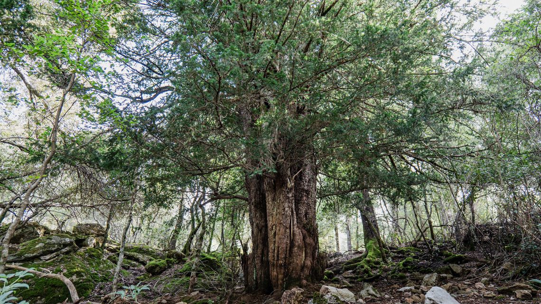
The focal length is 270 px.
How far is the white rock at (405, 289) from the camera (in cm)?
499.6
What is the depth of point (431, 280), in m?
5.199
